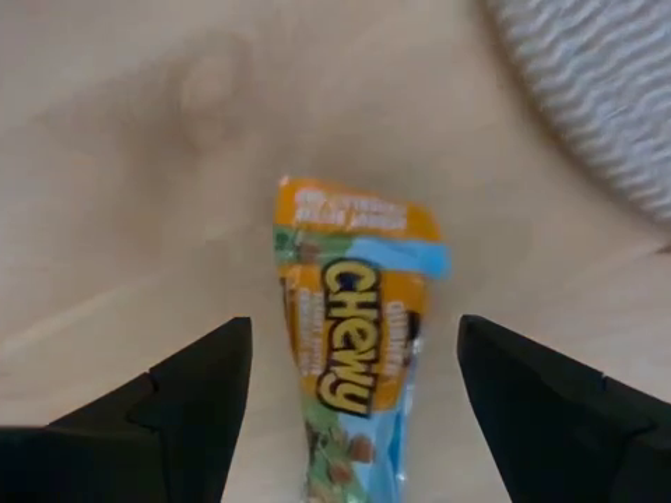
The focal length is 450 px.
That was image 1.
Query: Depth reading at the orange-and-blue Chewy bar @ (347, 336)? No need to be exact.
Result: 0.10 metres
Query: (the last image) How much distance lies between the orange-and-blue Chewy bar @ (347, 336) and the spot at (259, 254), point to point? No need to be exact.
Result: 0.03 metres
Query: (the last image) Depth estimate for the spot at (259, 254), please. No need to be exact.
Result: 0.12 metres
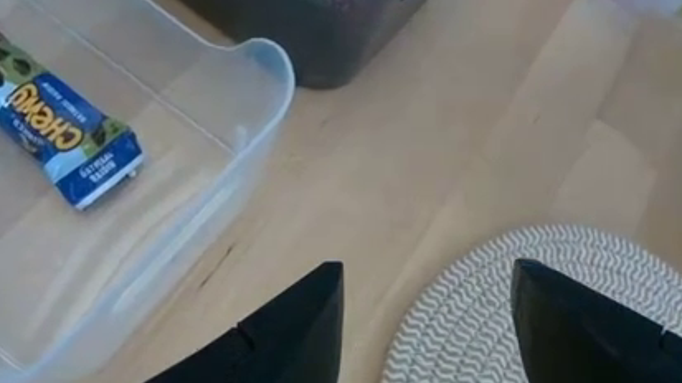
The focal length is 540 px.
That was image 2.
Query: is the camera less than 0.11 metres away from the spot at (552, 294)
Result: yes
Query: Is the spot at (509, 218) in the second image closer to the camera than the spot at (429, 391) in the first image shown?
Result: no
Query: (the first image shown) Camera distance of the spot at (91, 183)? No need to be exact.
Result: 0.11 metres
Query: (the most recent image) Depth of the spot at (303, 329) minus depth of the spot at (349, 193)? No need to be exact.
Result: -0.18 metres
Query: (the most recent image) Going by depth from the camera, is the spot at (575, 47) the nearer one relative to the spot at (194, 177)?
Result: no
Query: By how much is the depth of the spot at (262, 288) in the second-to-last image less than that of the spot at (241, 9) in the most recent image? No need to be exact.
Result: 0.13 metres
